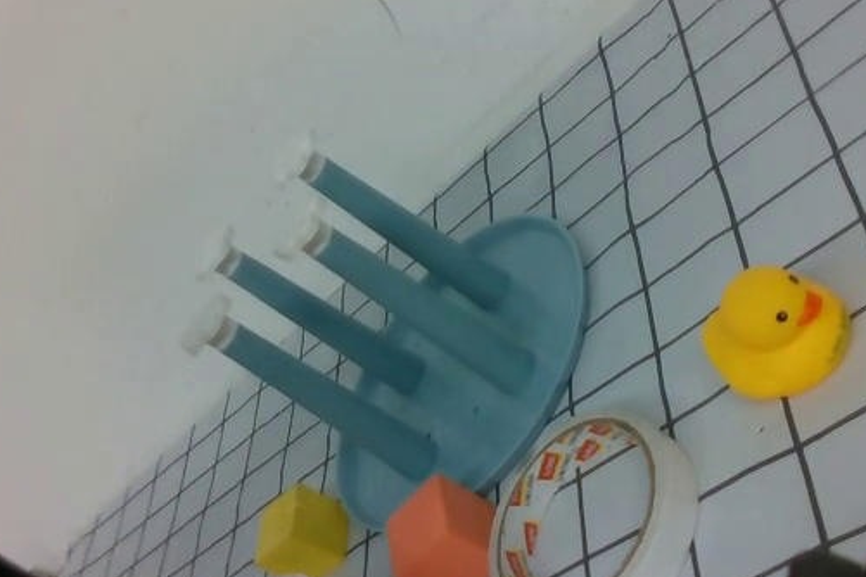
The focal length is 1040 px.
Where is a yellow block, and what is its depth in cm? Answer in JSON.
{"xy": [303, 526], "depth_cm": 49.5}
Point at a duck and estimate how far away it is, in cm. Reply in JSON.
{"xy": [776, 336], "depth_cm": 32.7}
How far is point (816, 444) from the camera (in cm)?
32.7
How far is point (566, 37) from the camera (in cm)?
55.6
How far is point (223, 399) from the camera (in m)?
0.708
